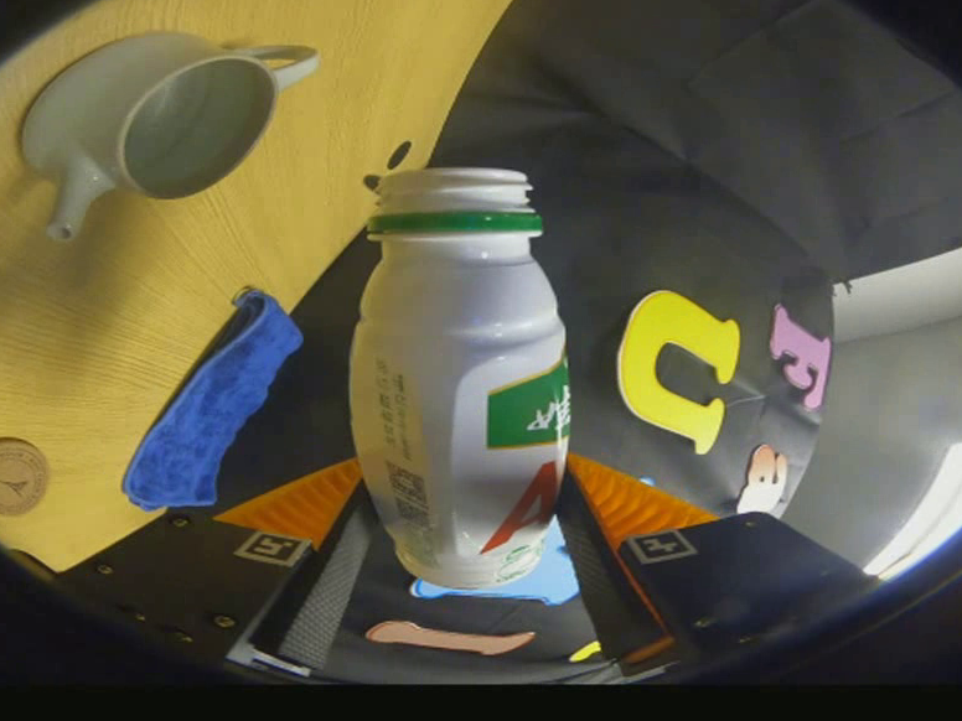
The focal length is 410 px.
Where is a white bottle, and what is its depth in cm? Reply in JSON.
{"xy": [459, 338], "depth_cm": 8.2}
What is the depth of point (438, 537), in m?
0.10
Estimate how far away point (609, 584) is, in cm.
7.2
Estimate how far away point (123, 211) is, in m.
0.13
